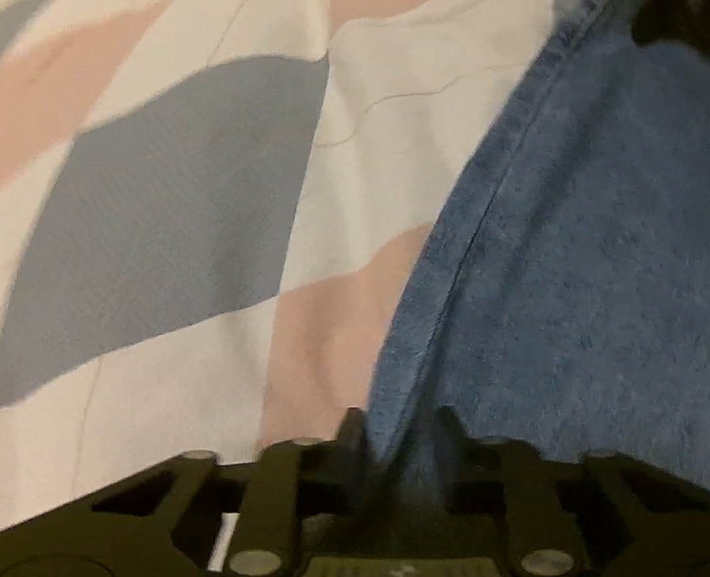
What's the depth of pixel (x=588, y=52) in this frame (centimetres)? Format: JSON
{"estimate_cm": 19}

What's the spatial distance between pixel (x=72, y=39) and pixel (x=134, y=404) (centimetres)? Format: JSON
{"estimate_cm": 26}

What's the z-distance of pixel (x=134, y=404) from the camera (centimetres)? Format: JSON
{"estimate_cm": 16}

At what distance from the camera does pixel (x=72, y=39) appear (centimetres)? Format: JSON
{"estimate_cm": 27}

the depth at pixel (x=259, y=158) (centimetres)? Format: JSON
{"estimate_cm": 20}

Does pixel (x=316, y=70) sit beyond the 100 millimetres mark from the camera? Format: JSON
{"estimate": true}

